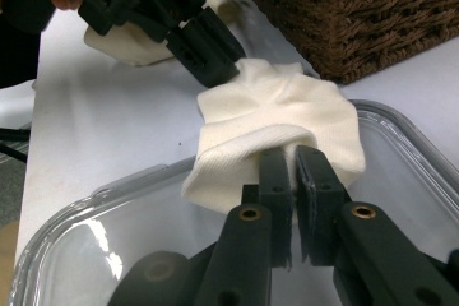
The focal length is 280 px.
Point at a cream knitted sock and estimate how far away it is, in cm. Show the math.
Location: (281, 109)
Endpoints: (200, 143), (354, 108)
Apparent size = √((354 - 200)² + (143 - 108)²) = 158 px
Actual size ≈ 7.4 cm
Distance = focal length · actual size / apparent size = 280 · 7.4 / 158 = 13.1 cm
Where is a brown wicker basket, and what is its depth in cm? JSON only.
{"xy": [352, 35], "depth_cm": 14.2}
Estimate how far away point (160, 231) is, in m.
0.132
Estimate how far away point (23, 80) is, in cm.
127.7
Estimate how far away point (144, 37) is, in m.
0.194
